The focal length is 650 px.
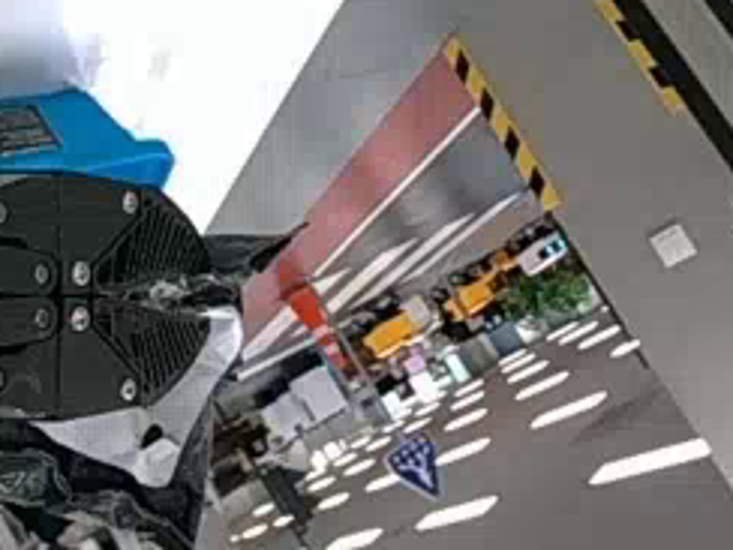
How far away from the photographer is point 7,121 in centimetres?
41.6

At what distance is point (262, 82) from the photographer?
1.955 feet

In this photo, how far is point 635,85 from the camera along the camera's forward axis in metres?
2.13

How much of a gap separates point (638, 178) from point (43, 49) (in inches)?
85.19

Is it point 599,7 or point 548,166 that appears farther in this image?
point 548,166

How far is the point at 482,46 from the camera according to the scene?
98.79 inches

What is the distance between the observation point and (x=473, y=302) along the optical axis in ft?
28.02

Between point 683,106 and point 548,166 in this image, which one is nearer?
point 683,106

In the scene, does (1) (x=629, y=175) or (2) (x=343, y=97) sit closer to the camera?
(1) (x=629, y=175)

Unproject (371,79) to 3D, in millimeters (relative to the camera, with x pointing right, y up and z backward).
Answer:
(24, 775, -2610)

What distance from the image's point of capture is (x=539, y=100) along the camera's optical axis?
2.41m

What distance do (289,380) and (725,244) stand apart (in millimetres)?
5792

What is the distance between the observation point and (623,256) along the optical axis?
7.768 feet

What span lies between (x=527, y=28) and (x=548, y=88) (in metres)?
0.23

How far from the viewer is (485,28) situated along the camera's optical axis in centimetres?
247.6

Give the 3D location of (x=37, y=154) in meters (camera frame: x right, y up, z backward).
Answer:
(-0.197, 0.072, -0.406)

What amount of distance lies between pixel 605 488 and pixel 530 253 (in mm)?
4969

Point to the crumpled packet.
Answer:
(97, 482)
